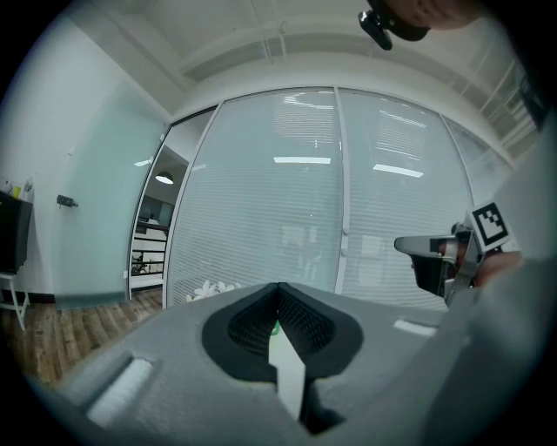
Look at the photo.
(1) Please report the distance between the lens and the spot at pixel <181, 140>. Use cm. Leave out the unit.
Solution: 147.7
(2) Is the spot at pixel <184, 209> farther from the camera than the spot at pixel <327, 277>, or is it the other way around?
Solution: spot at pixel <184, 209>
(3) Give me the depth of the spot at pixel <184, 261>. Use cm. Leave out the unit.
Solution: 74.9
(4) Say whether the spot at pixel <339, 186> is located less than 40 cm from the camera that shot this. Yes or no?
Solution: No.
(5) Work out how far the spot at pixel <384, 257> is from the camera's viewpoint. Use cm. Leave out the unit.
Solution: 51.8
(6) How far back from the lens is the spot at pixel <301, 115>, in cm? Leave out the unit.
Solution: 78.1
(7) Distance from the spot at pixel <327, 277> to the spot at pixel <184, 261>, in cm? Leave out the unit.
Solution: 87.4
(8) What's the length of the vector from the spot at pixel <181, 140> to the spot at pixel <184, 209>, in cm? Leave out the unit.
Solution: 145.4
